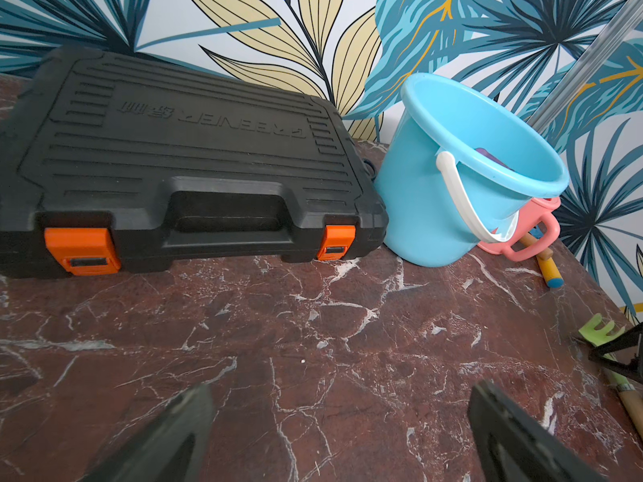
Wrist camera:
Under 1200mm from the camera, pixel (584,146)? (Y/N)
Y
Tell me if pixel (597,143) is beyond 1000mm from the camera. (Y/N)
N
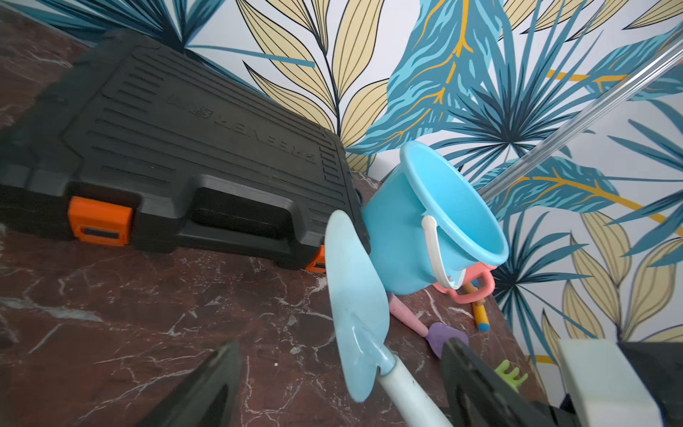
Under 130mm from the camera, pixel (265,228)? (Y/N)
N
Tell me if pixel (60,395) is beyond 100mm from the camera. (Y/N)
Y
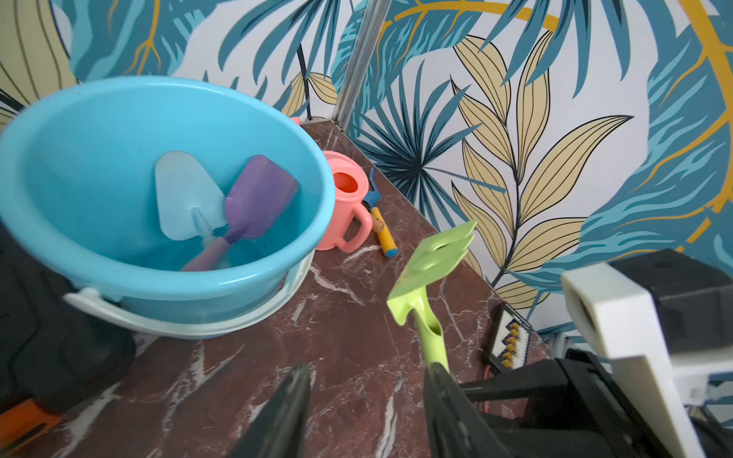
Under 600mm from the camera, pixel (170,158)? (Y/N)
Y
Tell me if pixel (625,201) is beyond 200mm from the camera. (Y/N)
Y
